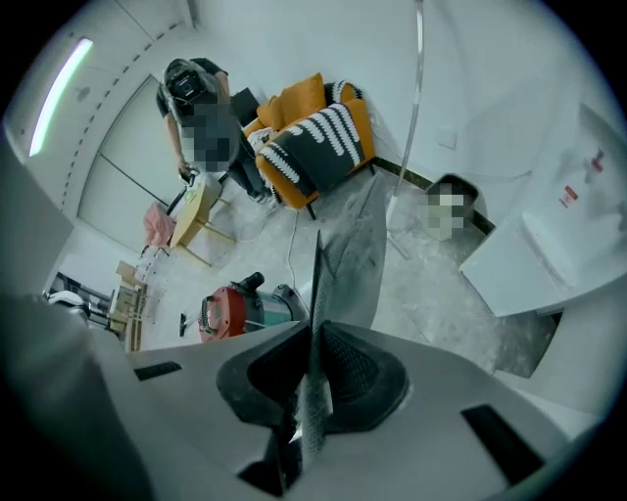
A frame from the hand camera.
Quick one: depth of the spot at pixel (255, 214)? Round it. Reply in plain English. Answer: I'd estimate 5 feet.
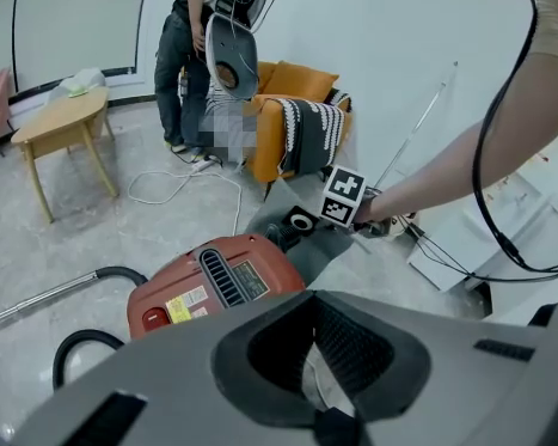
Quick one: depth of the spot at pixel (415, 280)? Round it. Reply in plain English. Answer: I'd estimate 3 feet.
